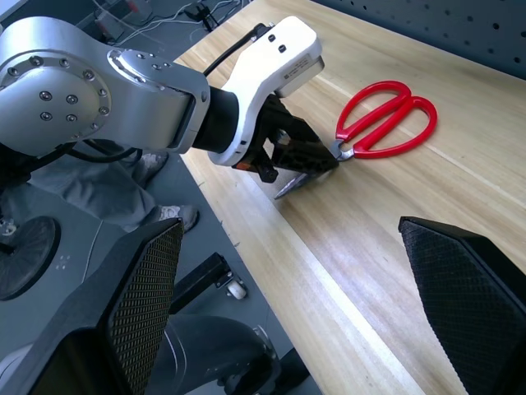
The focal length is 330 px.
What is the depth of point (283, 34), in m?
0.224
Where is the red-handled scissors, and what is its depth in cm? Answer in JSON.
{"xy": [404, 102], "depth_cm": 31.6}
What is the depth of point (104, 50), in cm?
18.9
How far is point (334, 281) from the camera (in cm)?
25.8
